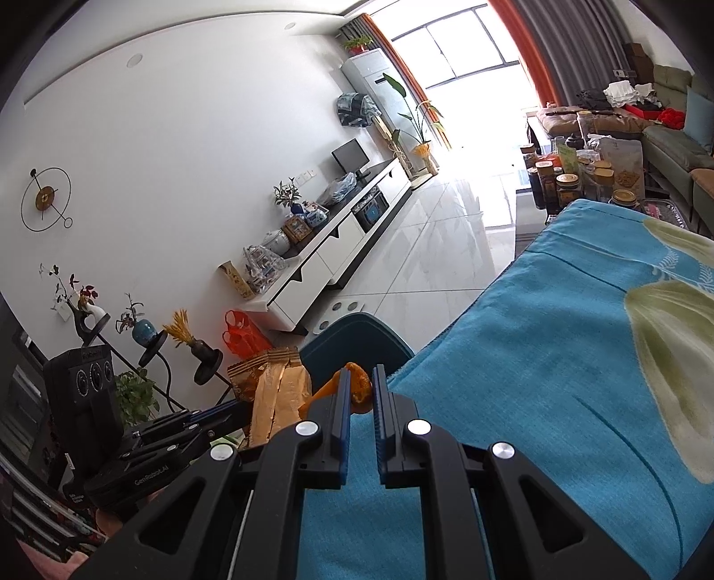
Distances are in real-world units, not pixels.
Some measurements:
Distance, the spot at (196, 214) to the spot at (275, 453)?
Answer: 181.6 centimetres
Where along the depth axis is the spot at (568, 453), counting from the camera?
Answer: 10.1 centimetres
The spot at (568, 453) and the spot at (258, 378): distance?
Answer: 20.9 centimetres
nearer the camera? the spot at (206, 148) or the spot at (275, 453)
Answer: the spot at (275, 453)
If I'm looking through this camera, how far away is the spot at (223, 433)?
Answer: 15.8 centimetres
Out of the spot at (347, 119) and the spot at (196, 214), which one is the farther away?
Answer: the spot at (347, 119)
